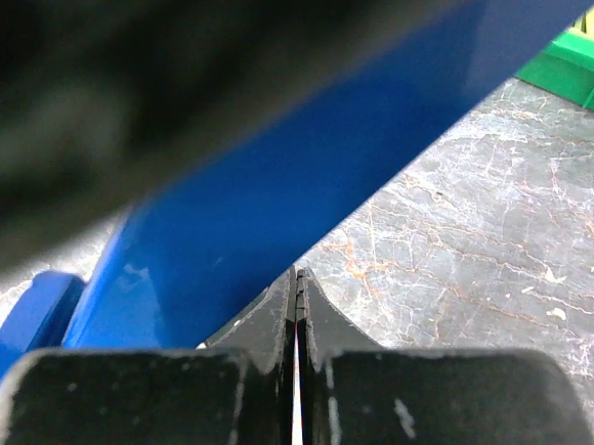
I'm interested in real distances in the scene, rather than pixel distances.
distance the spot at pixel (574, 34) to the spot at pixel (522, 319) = 190 mm
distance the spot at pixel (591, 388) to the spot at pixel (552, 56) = 220 mm
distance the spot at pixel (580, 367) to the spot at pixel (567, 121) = 179 mm
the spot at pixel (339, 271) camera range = 309 mm
